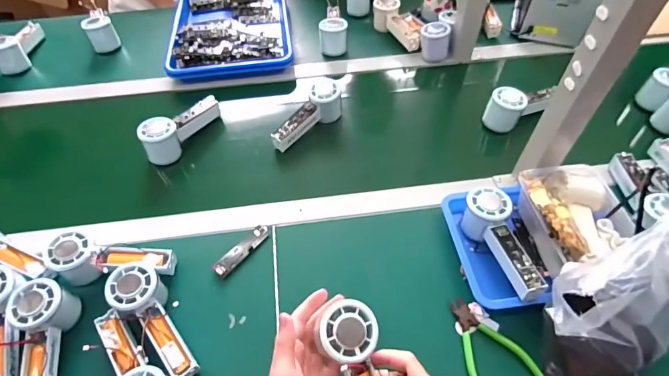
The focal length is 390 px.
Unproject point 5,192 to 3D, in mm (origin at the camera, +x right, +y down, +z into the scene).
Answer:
(-1167, 15, 1388)

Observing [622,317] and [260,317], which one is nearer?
[622,317]

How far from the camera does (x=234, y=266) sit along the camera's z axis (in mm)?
536

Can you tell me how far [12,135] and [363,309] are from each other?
147.3cm

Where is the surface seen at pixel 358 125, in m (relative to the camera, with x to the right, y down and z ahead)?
(0.084, -0.221, 1.389)

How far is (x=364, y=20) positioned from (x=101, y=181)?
1.381 metres

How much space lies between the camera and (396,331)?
55.0 centimetres

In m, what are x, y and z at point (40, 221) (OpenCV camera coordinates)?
(-1.173, 0.132, 1.559)

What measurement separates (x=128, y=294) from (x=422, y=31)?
683mm

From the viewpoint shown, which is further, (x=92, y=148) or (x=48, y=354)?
(x=92, y=148)

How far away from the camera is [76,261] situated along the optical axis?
490 millimetres

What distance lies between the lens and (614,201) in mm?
516

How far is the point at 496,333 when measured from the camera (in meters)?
0.478

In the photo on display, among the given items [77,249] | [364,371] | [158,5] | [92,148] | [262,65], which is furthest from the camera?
[92,148]

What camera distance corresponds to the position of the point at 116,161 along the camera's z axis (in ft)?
5.546

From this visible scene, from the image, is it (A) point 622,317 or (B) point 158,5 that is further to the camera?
(B) point 158,5

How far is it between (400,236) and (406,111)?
91.2 centimetres

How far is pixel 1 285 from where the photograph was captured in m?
0.467

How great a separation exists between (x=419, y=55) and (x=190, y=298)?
0.636 meters

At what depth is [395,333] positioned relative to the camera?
0.549 meters

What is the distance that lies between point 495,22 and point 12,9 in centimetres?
240.4

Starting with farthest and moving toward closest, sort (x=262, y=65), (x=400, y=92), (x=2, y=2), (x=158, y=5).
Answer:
(x=2, y=2) > (x=400, y=92) > (x=158, y=5) > (x=262, y=65)

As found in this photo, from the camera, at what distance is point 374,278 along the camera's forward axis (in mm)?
582
